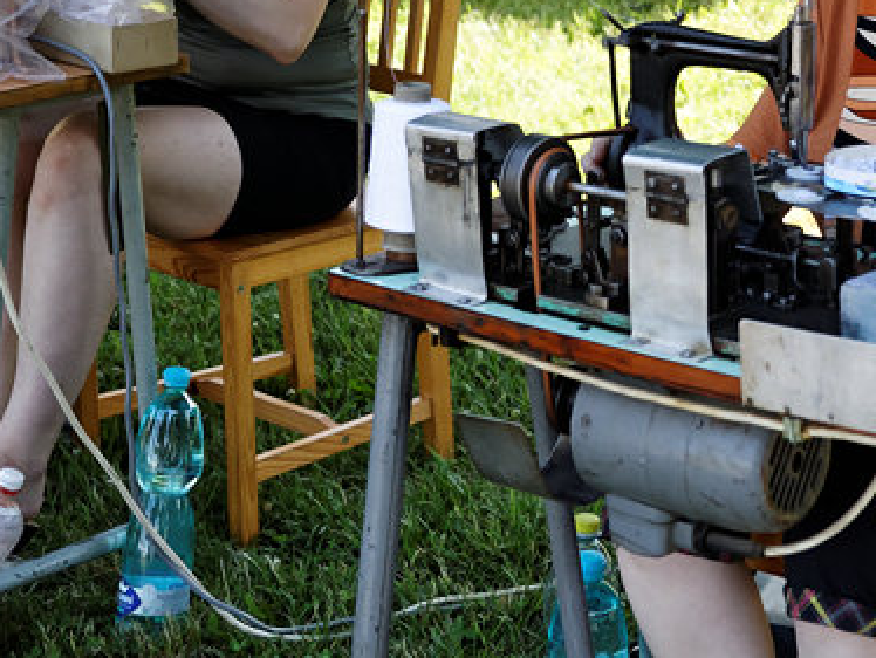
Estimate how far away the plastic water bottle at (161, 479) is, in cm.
311.3
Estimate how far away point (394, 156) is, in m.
2.062
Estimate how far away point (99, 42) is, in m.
2.941
